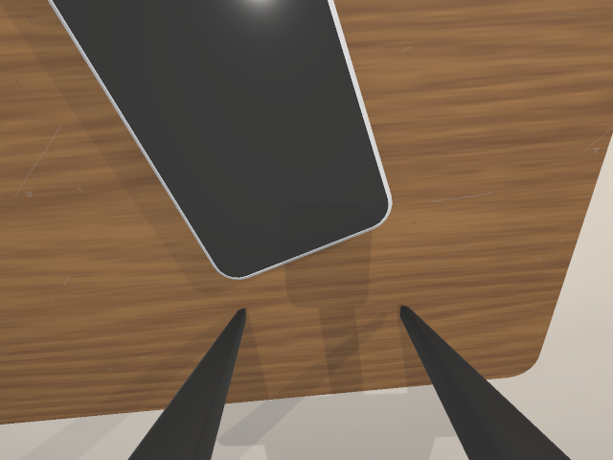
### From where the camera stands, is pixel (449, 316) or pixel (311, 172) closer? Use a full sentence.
Between pixel (311, 172) and pixel (449, 316), the nearer to the camera turns out to be pixel (311, 172).

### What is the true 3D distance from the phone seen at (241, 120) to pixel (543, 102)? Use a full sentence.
As the crow flies, the phone seen at (241, 120) to pixel (543, 102) is 10.8 cm.

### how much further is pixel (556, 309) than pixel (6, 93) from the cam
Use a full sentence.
With pixel (6, 93) set to zero depth, pixel (556, 309) sits at 4.5 cm.

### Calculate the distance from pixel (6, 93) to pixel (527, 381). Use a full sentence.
The 3D distance between pixel (6, 93) and pixel (527, 381) comes to 26.8 cm.

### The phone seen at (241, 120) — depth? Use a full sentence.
The phone seen at (241, 120) sits 8.9 cm from the camera.

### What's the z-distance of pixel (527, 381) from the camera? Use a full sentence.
From the lens, pixel (527, 381) is about 15.3 cm away.

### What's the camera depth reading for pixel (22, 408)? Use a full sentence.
Judging by eye, pixel (22, 408) is 14.2 cm from the camera.

